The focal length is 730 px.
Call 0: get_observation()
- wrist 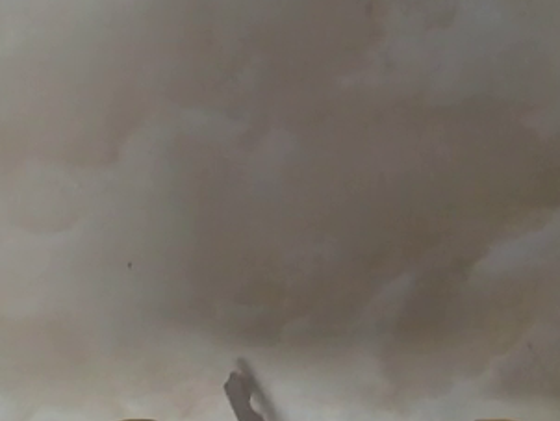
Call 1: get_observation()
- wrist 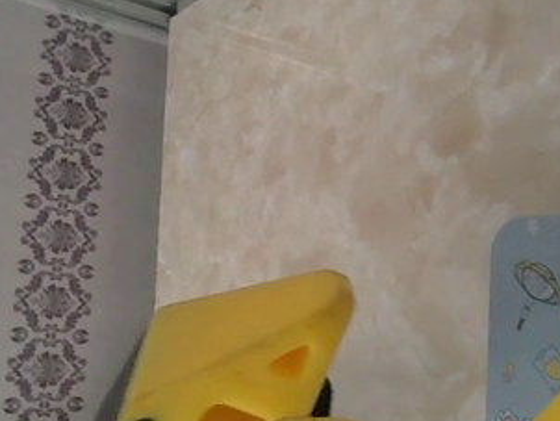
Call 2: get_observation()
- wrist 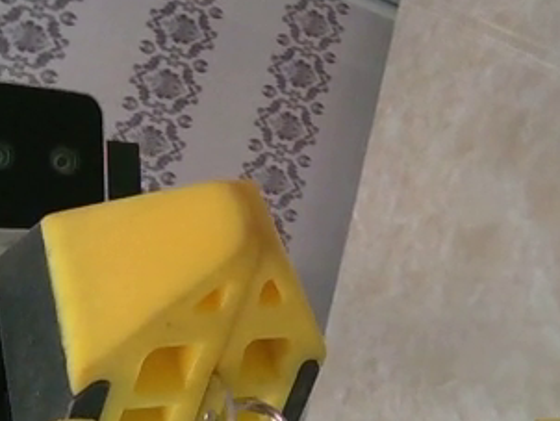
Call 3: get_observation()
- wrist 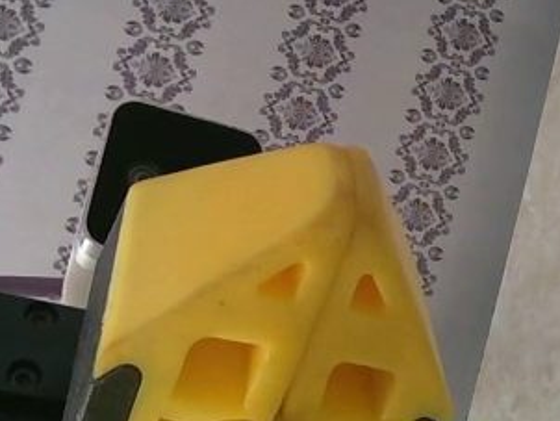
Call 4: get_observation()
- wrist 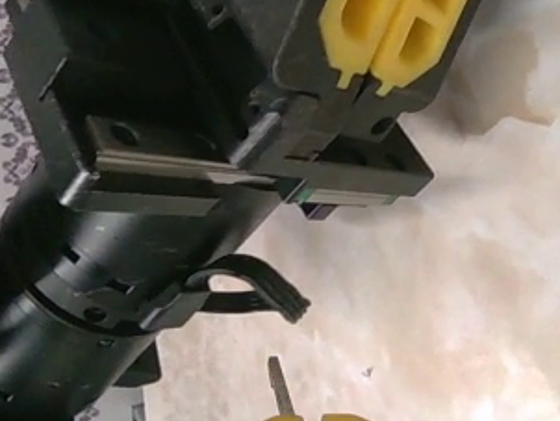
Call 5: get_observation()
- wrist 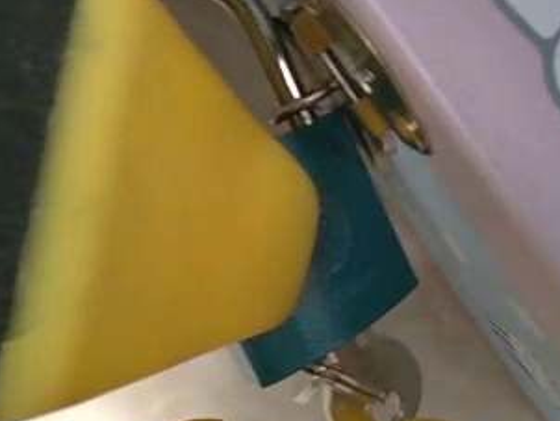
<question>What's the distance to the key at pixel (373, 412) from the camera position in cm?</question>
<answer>about 13 centimetres</answer>
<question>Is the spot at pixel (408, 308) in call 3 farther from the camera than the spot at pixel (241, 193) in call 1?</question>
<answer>no</answer>
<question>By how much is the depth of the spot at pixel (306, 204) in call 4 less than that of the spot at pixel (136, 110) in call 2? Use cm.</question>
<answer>53 centimetres</answer>
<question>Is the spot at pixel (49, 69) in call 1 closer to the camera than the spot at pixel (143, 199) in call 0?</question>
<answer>no</answer>
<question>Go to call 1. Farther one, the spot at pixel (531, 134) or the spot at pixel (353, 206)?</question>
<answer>the spot at pixel (353, 206)</answer>
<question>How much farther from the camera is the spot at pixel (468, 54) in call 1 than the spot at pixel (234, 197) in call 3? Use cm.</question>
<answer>30 centimetres</answer>
